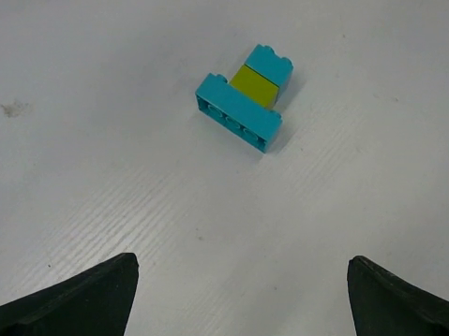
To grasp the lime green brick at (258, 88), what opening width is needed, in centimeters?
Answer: 1.7 cm.
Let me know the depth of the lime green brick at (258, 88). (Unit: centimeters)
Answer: 26.3 cm.
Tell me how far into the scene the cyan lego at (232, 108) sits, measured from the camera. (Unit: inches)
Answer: 10.2 in.
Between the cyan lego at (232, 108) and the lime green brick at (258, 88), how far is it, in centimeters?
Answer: 2.4 cm.
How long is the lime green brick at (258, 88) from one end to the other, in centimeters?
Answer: 3.4 cm.
